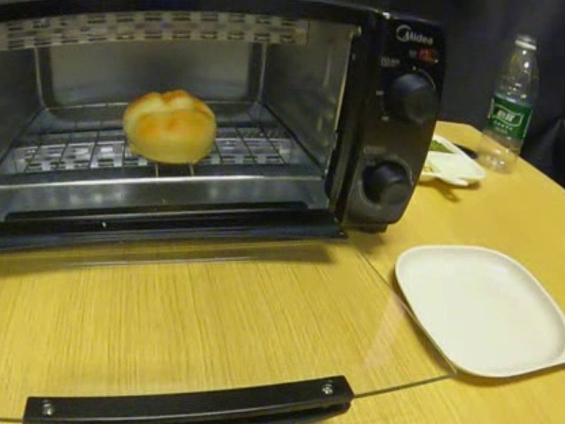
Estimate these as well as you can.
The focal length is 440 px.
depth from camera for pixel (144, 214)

0.267 metres

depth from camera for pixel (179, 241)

0.283 metres

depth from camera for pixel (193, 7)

0.200 metres

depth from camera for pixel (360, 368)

0.217 metres

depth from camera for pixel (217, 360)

0.208 metres

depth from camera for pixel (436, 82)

0.254 metres

